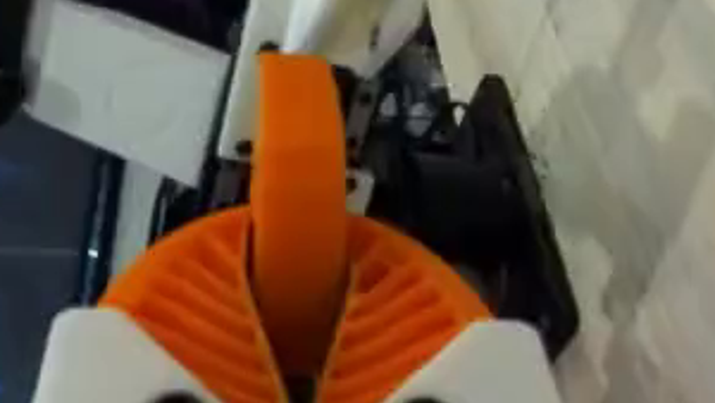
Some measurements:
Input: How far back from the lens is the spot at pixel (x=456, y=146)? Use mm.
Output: 596mm from the camera.
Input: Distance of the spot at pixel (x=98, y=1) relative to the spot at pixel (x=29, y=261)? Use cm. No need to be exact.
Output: Approximately 218cm.
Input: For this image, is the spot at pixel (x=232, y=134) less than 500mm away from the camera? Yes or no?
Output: yes
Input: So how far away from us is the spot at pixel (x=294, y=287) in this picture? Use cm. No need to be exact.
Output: Somewhere near 15cm.
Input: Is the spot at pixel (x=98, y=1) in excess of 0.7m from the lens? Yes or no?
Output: no
